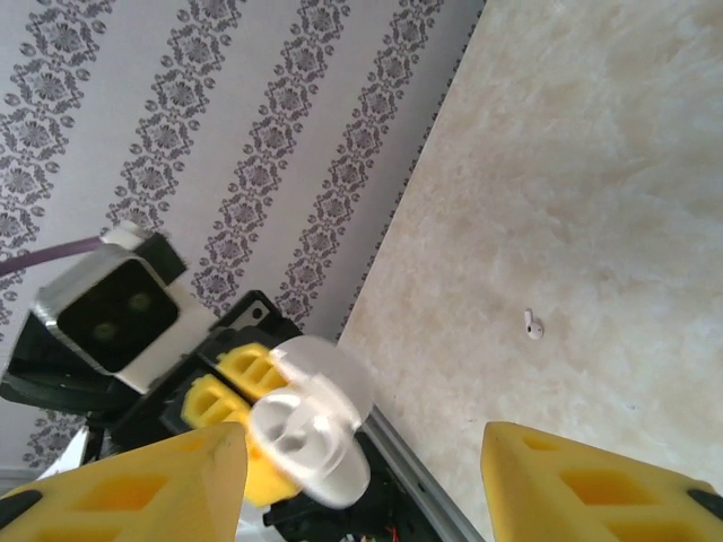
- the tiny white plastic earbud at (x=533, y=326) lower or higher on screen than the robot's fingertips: Higher.
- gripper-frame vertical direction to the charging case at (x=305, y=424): Down.
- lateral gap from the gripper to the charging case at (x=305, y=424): 1.8 centimeters to the left.
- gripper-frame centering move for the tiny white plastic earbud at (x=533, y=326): 16.4 centimeters to the right / 15.4 centimeters down.
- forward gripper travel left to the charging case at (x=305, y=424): 3.8 centimeters.
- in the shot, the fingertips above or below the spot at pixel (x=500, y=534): Above.
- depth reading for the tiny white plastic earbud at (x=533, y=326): 42.1 centimeters.
